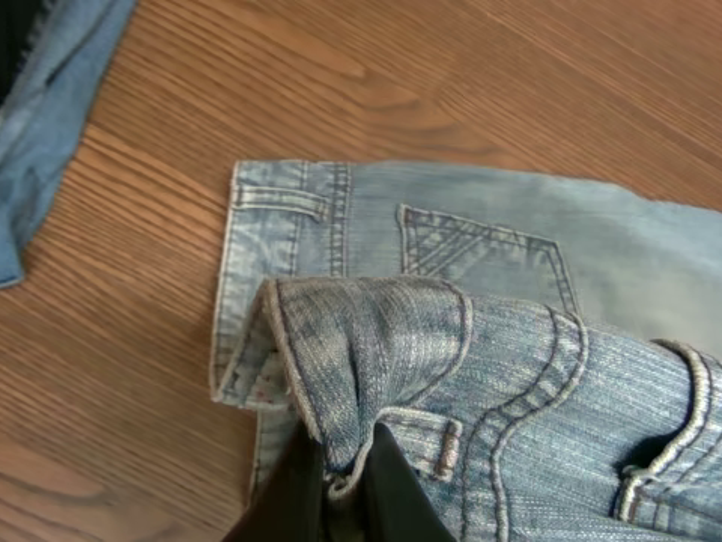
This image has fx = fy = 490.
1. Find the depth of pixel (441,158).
12.5 inches
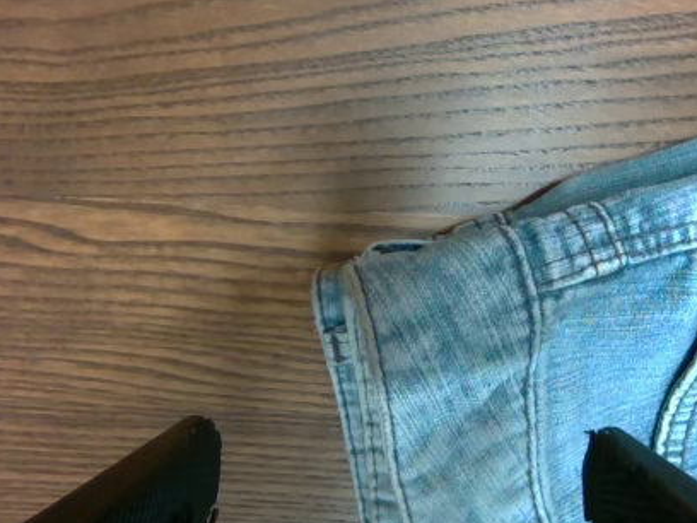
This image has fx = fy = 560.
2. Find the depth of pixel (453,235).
7.2 inches
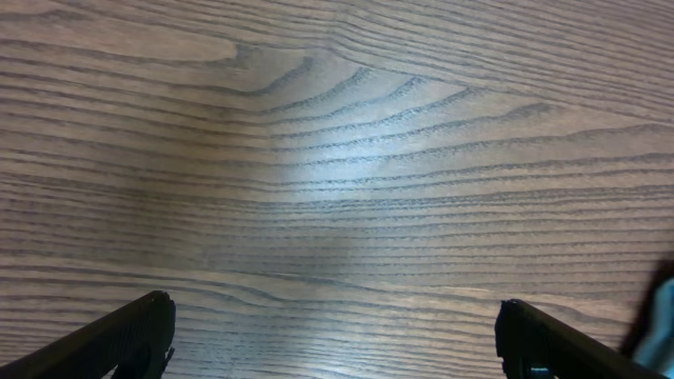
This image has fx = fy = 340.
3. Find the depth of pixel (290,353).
7.6 inches
